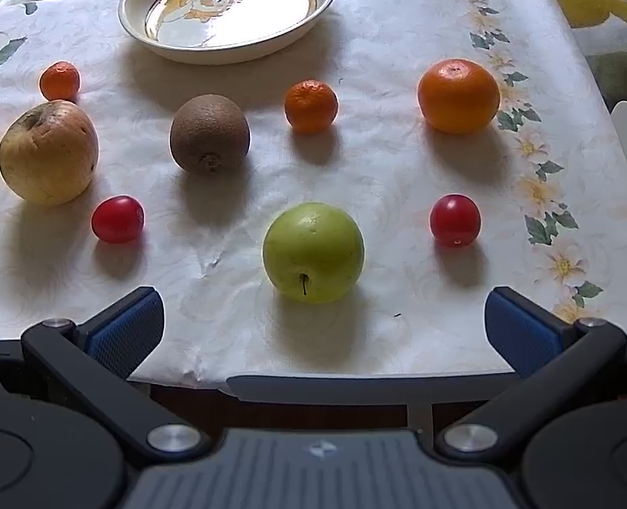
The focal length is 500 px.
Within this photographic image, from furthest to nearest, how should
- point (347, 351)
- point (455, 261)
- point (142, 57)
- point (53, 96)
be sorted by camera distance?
point (142, 57) > point (53, 96) > point (455, 261) > point (347, 351)

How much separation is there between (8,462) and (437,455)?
53mm

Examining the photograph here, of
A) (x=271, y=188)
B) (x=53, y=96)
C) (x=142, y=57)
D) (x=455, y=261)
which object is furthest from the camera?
(x=142, y=57)

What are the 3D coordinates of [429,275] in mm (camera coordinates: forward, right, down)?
(290, 67, 13)

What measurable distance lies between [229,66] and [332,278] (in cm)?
22.0

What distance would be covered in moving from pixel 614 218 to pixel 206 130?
0.27 metres

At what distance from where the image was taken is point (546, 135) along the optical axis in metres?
0.34

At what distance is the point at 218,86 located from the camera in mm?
372

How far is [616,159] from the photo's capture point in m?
0.31

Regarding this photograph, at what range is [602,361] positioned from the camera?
0.244 feet

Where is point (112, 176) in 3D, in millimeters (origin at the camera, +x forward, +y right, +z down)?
(332, -141, -51)

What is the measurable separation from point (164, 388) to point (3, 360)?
194mm

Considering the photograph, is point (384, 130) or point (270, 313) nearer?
point (270, 313)

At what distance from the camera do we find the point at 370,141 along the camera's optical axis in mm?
341

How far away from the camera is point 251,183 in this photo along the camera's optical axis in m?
0.33

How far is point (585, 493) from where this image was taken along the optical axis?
0.05 meters

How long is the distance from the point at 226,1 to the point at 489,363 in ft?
1.25

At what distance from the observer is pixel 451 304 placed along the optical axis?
11.01 inches

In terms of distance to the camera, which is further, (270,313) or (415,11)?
(415,11)

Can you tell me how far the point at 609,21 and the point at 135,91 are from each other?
1.962ft

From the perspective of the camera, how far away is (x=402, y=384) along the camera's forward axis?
0.762 ft

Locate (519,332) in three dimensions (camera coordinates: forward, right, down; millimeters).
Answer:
(113, 49, 20)

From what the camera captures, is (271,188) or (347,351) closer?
(347,351)
